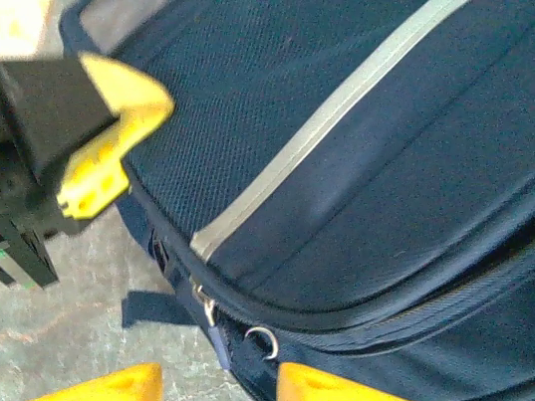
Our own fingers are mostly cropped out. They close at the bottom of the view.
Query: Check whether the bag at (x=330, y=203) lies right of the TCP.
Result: Yes.
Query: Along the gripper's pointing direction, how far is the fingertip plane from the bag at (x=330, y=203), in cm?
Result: Still 4.6 centimetres.
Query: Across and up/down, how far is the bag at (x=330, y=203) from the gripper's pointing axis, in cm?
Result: The gripper should go 3.4 centimetres right and 2.8 centimetres up.
